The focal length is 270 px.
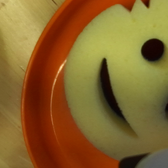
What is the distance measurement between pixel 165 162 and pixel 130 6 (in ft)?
0.43

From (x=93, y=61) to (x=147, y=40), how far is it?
34 millimetres

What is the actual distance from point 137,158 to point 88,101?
7.0cm

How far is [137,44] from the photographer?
0.15m

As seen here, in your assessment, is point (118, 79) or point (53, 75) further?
point (53, 75)

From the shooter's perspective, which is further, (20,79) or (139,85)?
(20,79)

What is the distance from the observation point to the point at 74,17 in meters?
0.18

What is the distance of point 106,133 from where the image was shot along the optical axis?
6.70 inches

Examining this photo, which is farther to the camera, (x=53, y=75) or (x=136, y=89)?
(x=53, y=75)

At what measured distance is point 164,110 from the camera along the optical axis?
15.9 cm

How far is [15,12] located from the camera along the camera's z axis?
0.637 feet

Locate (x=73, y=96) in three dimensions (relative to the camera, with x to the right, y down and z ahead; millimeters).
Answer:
(-7, 8, 169)

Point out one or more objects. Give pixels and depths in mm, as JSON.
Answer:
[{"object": "smiley sponge", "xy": [150, 99], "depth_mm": 159}]

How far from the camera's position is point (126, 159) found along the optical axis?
0.339 ft

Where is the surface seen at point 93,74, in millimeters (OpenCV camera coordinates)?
(6, -6, 163)

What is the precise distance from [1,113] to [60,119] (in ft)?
0.17

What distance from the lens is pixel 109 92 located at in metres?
0.17

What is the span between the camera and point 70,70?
0.17 metres
